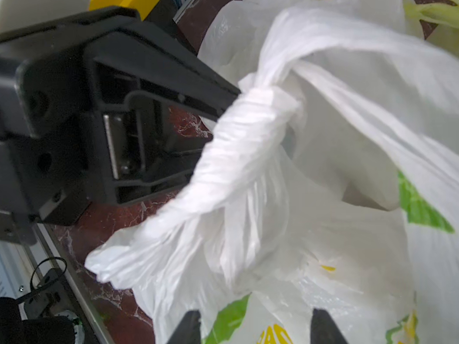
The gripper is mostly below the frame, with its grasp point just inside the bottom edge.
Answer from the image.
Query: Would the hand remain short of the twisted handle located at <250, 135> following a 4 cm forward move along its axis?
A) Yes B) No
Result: B)
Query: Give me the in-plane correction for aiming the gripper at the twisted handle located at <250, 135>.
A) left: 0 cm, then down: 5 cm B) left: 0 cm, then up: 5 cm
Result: B)
